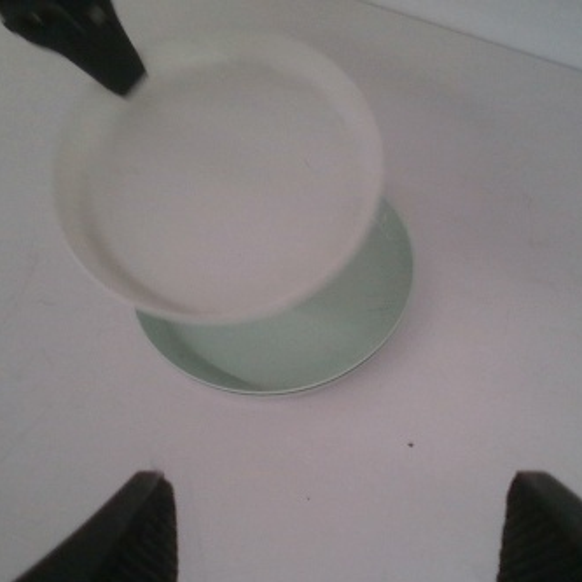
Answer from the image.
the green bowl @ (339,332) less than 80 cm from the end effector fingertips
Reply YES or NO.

YES.

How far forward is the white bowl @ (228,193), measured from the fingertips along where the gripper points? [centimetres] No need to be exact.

34

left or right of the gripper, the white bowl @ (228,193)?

left

